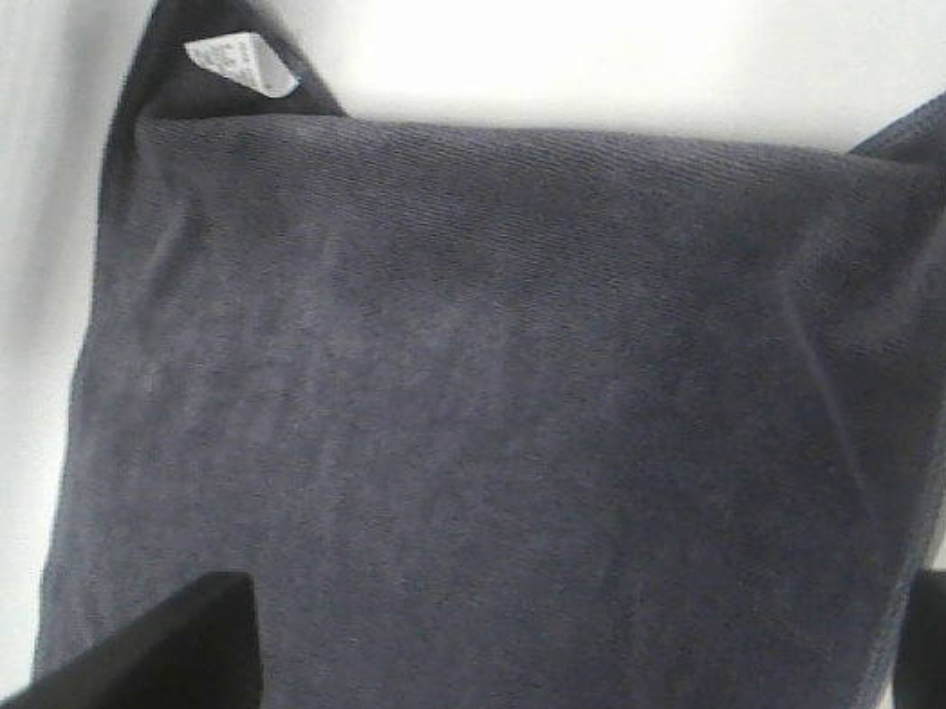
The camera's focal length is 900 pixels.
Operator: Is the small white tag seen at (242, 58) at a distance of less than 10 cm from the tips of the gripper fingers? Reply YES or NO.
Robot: NO
